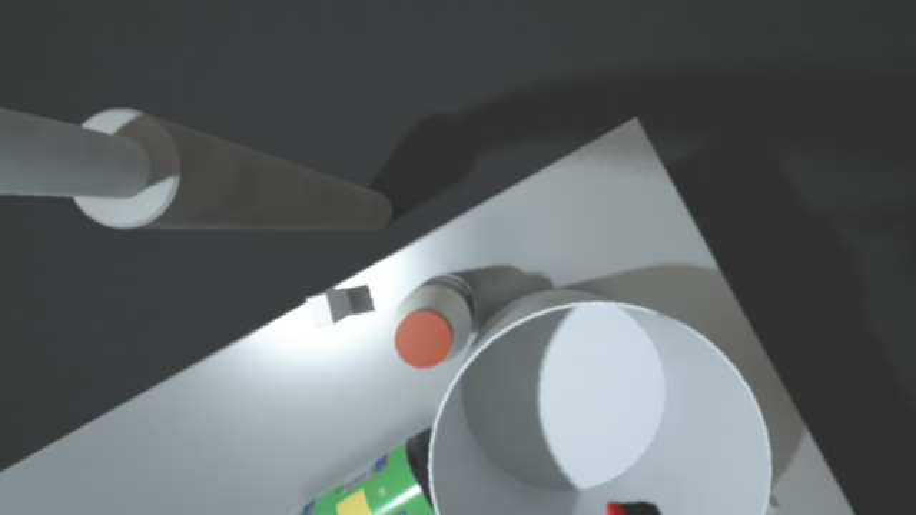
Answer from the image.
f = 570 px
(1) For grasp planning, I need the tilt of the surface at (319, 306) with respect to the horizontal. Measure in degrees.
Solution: 1
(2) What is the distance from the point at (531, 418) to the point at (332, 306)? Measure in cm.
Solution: 17
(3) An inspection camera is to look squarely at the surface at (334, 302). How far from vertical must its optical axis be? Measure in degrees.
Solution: 88
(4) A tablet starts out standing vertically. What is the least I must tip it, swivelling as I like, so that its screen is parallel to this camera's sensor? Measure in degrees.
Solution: 86
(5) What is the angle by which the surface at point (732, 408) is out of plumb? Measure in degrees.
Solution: 3
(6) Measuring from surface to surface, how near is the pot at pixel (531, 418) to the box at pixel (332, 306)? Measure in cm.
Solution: 9
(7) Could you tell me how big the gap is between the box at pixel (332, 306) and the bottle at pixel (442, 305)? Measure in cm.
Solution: 5
